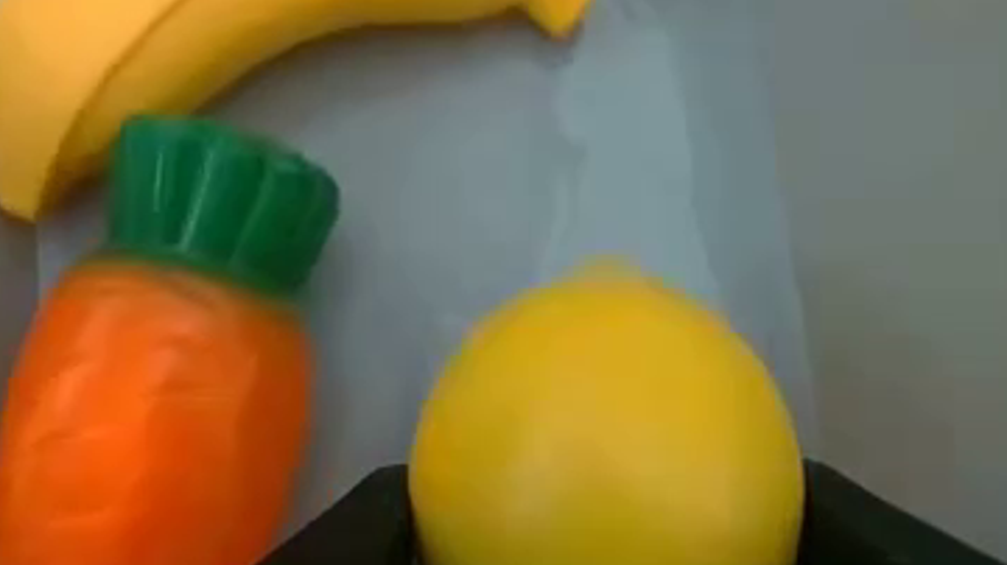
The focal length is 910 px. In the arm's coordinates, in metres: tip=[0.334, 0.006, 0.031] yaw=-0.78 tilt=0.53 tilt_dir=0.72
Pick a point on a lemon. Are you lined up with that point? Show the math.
Lemon: at (608, 504)
Where the gripper would land: (599, 503)
Error right in the image ≈ -0.003 m
Error up in the image ≈ 0.000 m
Image right, in the arm's axes = (cos(yaw), sin(yaw)) = (cos(-0.78), sin(-0.78)) = (0.711, -0.703)
Image up, in the arm's axes = (-sin(yaw), cos(yaw)) = (0.703, 0.711)
Move = error right × image right + error up × image up = -0.003 × (0.711, -0.703) + 0.000 × (0.703, 0.711) = (-0.002, 0.002) m
New position = tip + move = (0.334, 0.006) + (-0.002, 0.002) = (0.332, 0.008) m
Length of the move = √((-0.002)² + 0.002²) = 0.003 m
Lined up (within 0.02 m)? 0.003 < 0.02, so yes
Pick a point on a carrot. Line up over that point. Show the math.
Carrot: at (144, 457)
Where the gripper would land: (599, 503)
Error right in the image ≈ -0.054 m
Error up in the image ≈ 0.005 m
Image right, in the arm's axes = (cos(yaw), sin(yaw)) = (cos(-0.78), sin(-0.78)) = (0.711, -0.703)
Image up, in the arm's axes = (-sin(yaw), cos(yaw)) = (0.703, 0.711)
Move = error right × image right + error up × image up = -0.054 × (0.711, -0.703) + 0.005 × (0.703, 0.711) = (-0.035, 0.042) m
New position = tip + move = (0.334, 0.006) + (-0.035, 0.042) = (0.299, 0.048) m
Length of the move = √((-0.035)² + 0.042²) = 0.055 m
Lined up to begin with (within 0.02 m)? 0.055 ≥ 0.02, so no
